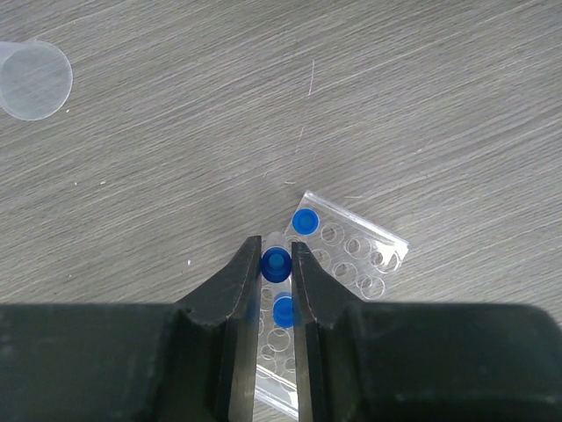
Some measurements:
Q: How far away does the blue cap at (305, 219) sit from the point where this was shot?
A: The blue cap at (305, 219) sits about 17 centimeters away.
